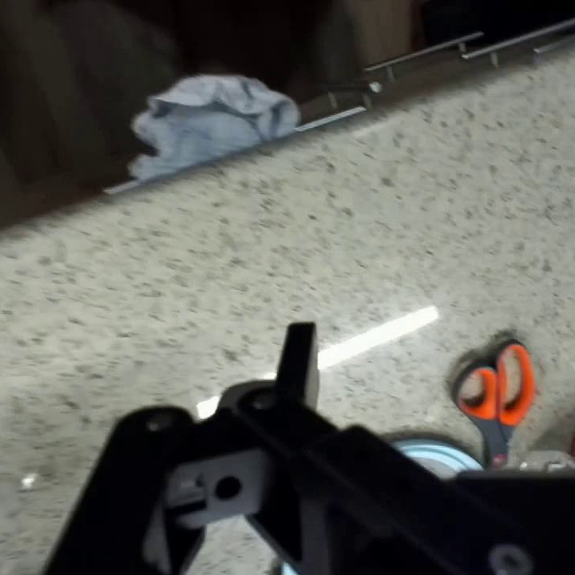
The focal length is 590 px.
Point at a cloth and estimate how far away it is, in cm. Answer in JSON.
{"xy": [219, 114], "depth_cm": 43.5}
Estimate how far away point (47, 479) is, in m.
0.373
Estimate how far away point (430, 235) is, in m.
0.423
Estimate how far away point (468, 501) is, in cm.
7.8
